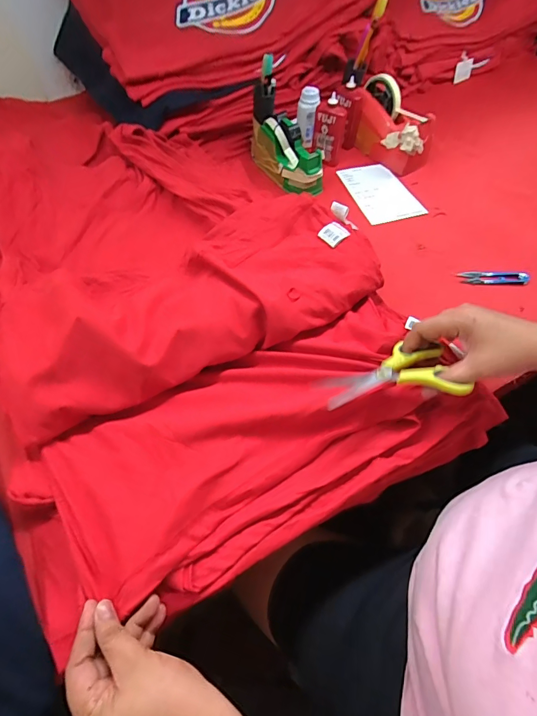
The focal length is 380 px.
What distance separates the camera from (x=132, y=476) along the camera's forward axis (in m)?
0.398

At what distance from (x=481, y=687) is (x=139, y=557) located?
279 millimetres

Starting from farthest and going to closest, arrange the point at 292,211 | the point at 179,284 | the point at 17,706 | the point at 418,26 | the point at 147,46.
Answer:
the point at 418,26 → the point at 147,46 → the point at 292,211 → the point at 179,284 → the point at 17,706

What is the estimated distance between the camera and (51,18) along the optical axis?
774mm

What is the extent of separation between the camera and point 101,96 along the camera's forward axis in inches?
29.45

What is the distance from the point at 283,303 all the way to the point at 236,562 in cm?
28.8

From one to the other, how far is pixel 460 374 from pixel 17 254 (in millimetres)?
604

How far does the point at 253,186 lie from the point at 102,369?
0.412 m

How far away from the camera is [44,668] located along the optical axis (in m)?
0.329

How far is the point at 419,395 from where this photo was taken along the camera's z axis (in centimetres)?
43.3

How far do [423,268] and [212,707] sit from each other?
60.6 cm

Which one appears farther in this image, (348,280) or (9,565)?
(348,280)

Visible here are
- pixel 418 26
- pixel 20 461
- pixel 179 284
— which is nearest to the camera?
pixel 20 461

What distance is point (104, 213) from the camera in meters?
0.599

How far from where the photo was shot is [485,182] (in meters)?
0.752

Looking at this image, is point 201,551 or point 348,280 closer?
point 201,551

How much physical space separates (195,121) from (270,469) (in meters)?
0.655

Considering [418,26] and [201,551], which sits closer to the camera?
[201,551]

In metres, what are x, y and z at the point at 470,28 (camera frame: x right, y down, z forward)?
(0.500, -0.817, 0.948)

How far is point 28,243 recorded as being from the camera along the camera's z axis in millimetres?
548

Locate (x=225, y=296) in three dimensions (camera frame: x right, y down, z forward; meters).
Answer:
(-0.052, -0.075, 0.465)

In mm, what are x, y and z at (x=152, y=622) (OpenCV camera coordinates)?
(-106, 242, 349)

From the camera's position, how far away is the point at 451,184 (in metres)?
0.737
